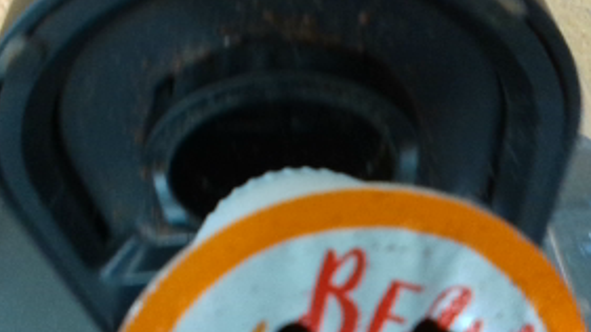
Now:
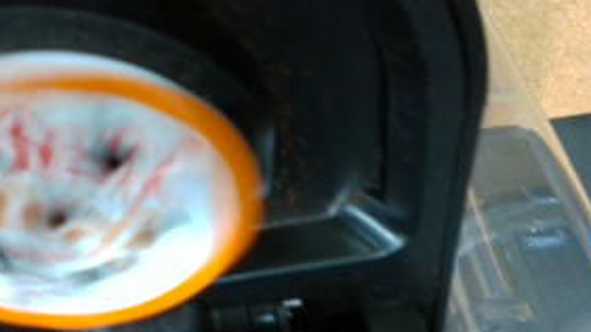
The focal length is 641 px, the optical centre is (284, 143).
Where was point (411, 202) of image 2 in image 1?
[512, 207]
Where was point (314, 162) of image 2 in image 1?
[441, 173]
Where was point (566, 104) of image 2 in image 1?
out of view
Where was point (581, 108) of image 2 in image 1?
out of view
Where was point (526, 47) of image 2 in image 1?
out of view
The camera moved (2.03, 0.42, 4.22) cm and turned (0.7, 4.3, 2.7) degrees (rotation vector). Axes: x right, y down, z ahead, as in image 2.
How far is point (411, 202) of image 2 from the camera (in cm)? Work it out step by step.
Match in image 1: (512, 207)
Lens distortion: small
Corrected for the turn = (512, 207) rotated by (-0.7, -4.3, -2.7) degrees = (462, 204)
Parallax in x = 462 - 411 = 51 px
Pixels from centre = 462 - 284 = 178 px
Depth = (focal length × move right - pixels from centre × move ahead) / parallax = (641 × 2.03 - 178 × 4.22) / 51 = (1301.23 - 751.16) / 51 = 550.07 / 51 = 10.8 cm
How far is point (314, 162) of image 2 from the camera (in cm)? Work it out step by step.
Match in image 1: (441, 173)
Lens distortion: small
Corrected for the turn = (441, 173) rotated by (-0.7, -4.3, -2.7) degrees = (392, 174)
Parallax in x = 392 - 314 = 78 px
Pixels from centre = 392 - 284 = 108 px
Depth = (focal length × move right - pixels from centre × move ahead) / parallax = (641 × 2.03 - 108 × 4.22) / 78 = (1301.23 - 455.76) / 78 = 845.47 / 78 = 10.8 cm
